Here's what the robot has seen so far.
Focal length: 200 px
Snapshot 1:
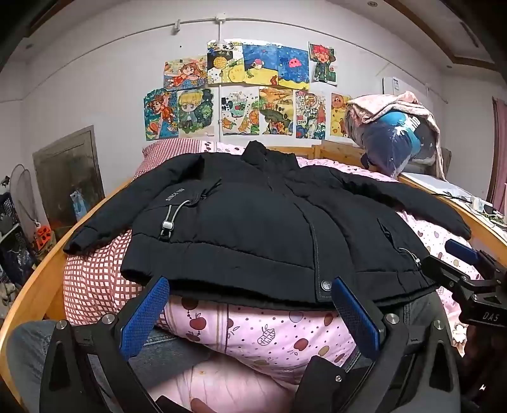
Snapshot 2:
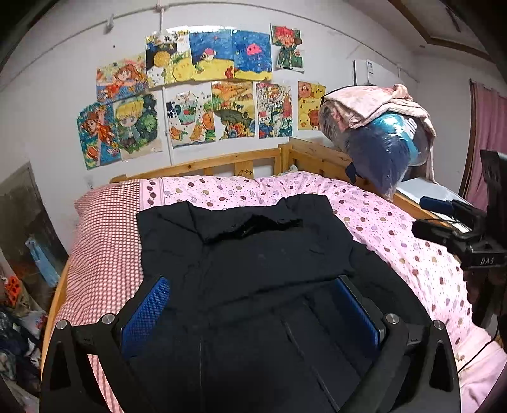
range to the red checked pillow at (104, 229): 36.8 centimetres
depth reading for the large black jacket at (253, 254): 33.0 centimetres
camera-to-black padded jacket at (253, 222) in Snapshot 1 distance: 21.9 centimetres
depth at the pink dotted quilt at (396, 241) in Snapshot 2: 38.4 centimetres
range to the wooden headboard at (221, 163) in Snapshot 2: 105.8 centimetres
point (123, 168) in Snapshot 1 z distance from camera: 118.1 centimetres
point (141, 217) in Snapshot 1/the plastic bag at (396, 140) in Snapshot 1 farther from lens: the plastic bag at (396, 140) in Snapshot 1
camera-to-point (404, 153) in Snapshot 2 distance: 48.2 centimetres
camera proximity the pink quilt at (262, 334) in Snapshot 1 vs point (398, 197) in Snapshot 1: the pink quilt at (262, 334) in Snapshot 1
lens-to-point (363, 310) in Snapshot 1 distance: 7.2 centimetres
